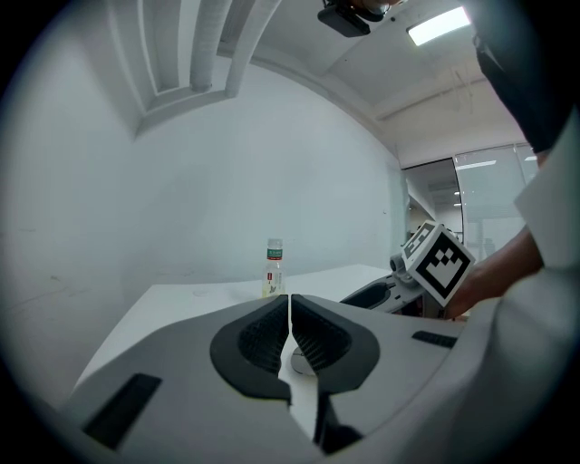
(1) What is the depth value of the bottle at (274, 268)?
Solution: 34.1 cm.
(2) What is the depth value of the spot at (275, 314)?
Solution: 8.5 cm.
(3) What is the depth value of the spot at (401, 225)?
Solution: 171.7 cm.
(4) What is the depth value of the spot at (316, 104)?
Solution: 97.6 cm.
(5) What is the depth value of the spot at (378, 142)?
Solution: 149.8 cm.
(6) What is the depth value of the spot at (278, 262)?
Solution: 35.6 cm.
